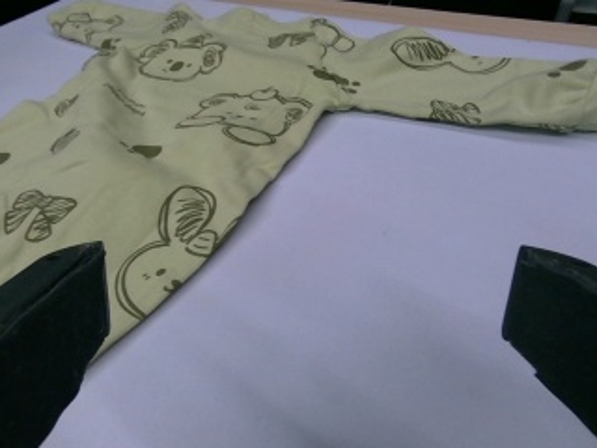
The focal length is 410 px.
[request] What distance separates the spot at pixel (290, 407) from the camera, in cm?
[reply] 15 cm.
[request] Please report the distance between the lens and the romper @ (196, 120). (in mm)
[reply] 276 mm.
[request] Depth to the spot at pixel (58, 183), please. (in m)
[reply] 0.22 m.
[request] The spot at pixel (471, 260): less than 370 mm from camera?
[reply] Yes.
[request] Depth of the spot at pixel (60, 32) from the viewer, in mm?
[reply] 451 mm.
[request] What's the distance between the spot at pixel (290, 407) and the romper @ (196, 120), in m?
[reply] 0.20 m.
